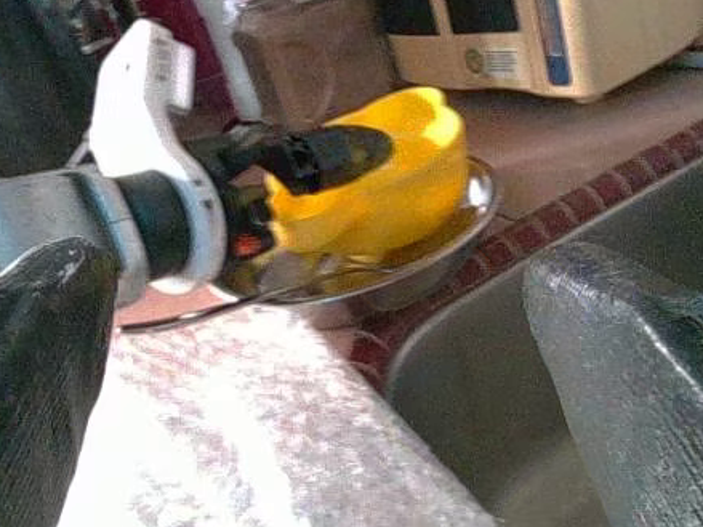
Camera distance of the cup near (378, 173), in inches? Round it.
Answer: The cup near (378, 173) sits about 12 in away.
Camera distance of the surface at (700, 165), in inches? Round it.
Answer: The surface at (700, 165) sits about 15 in away.
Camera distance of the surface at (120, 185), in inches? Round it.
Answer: The surface at (120, 185) sits about 10 in away.
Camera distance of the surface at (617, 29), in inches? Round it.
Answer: The surface at (617, 29) sits about 16 in away.
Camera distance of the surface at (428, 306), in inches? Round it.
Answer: The surface at (428, 306) sits about 13 in away.
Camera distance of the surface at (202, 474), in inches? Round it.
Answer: The surface at (202, 474) sits about 8 in away.
